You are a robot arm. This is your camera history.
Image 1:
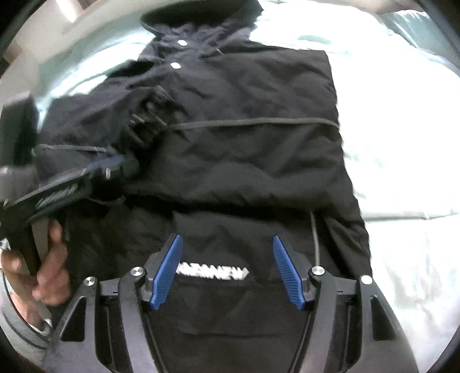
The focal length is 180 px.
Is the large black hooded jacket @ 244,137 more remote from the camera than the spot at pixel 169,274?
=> yes
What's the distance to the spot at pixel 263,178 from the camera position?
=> ~7.1 in
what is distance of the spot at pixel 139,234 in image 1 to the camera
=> ~8.0 in
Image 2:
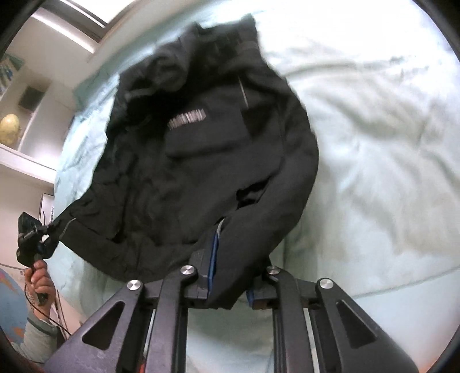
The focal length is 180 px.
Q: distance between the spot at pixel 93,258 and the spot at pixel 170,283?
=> ~10.6 in
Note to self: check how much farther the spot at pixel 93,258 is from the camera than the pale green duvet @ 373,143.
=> ~2.3 in
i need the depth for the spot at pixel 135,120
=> ~12.3 in
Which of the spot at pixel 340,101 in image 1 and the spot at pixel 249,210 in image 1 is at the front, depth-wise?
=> the spot at pixel 249,210 in image 1
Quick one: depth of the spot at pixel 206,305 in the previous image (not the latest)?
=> ~6.6 in
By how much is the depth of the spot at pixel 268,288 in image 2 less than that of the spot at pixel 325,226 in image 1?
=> 3.9 in
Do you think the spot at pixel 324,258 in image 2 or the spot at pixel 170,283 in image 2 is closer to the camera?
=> the spot at pixel 170,283 in image 2
